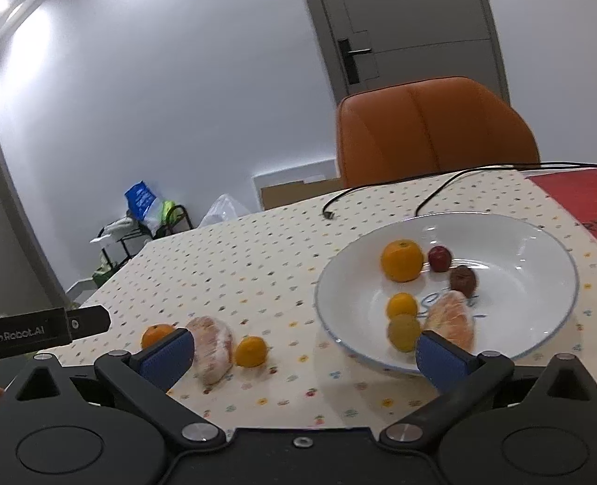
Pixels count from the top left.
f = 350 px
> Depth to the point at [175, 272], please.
around 0.49 m
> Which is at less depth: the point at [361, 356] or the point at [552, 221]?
the point at [361, 356]
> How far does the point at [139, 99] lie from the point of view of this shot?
around 1.76 m
